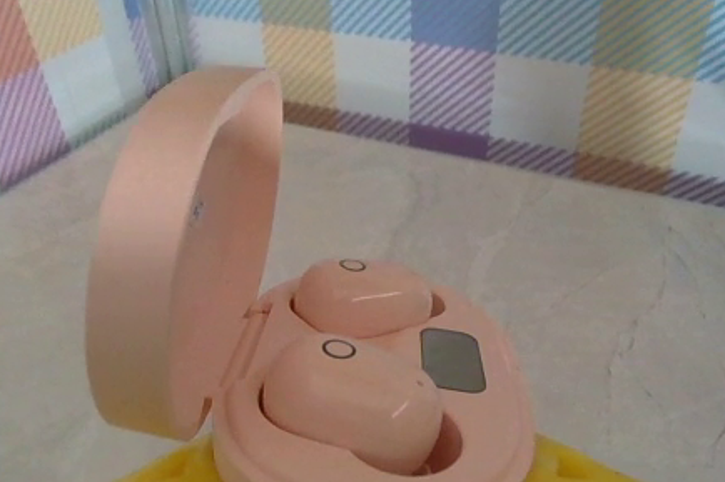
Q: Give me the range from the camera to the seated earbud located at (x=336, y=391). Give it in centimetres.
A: It's roughly 7.0 centimetres from the lens.
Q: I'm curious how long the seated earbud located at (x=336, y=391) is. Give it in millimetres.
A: That's around 20 millimetres.
